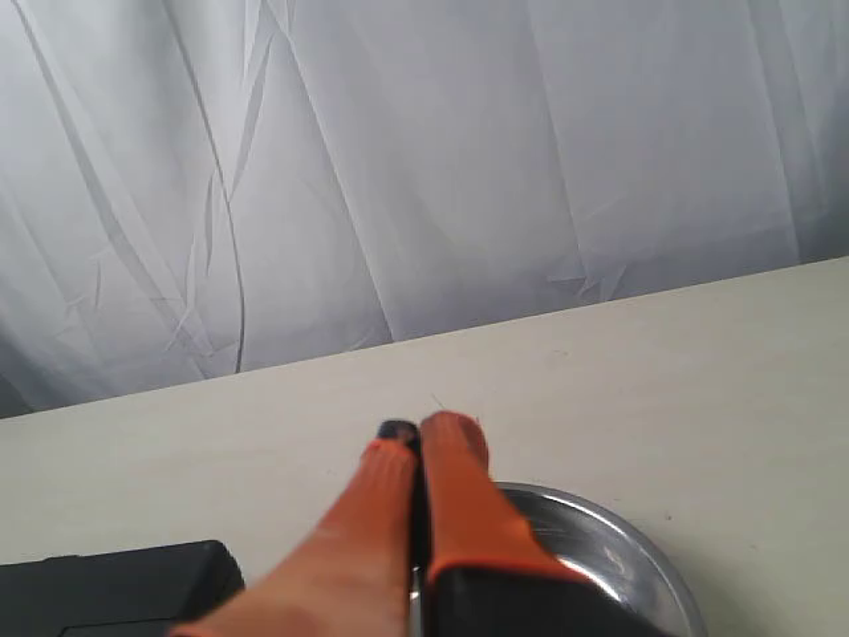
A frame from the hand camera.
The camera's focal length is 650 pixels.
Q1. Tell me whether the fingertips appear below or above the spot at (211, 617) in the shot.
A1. In the shot, the fingertips are above the spot at (211, 617).

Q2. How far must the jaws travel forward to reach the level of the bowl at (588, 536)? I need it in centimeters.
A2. Looks like 20.7 cm.

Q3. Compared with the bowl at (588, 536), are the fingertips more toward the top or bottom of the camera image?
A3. The fingertips are closer to the top edge than the bowl at (588, 536).

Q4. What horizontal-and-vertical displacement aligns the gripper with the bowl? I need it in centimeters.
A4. 9.9 cm to the right and 19.7 cm down in the gripper's frame.

